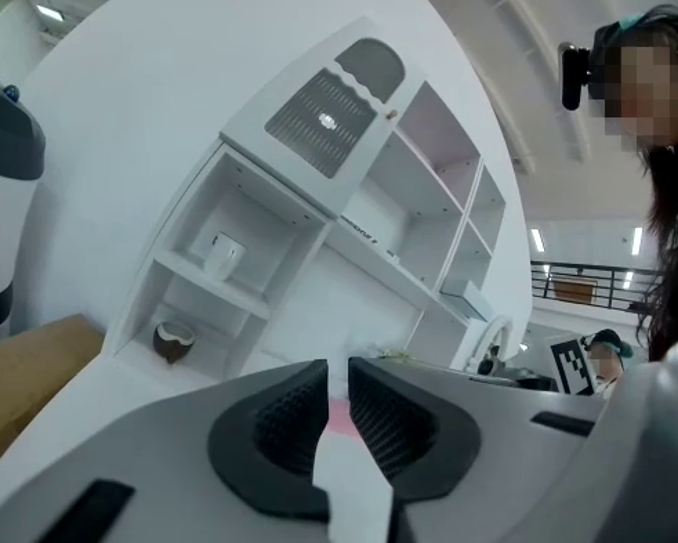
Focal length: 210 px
Prompt: From where the camera stands, is point (x=279, y=351) or point (x=203, y=241) closer?
Response: point (x=203, y=241)

Prompt: Report the point-to-point distance between point (x=485, y=177) and point (x=264, y=230). Use millimeters.
Response: 942

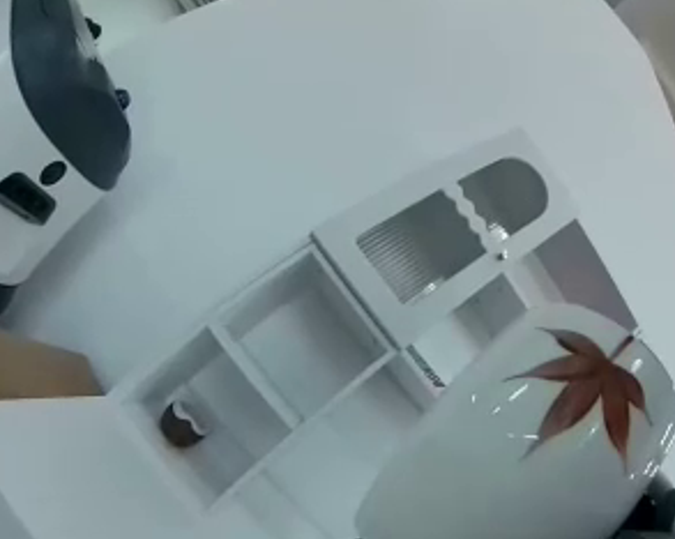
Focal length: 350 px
Prompt: From where the camera stands, is point (x=344, y=190) or point (x=563, y=77) closer?
Response: point (x=344, y=190)

Prompt: Report the point-to-point distance between point (x=563, y=77) and point (x=344, y=190). Use millimeters.
Response: 1231

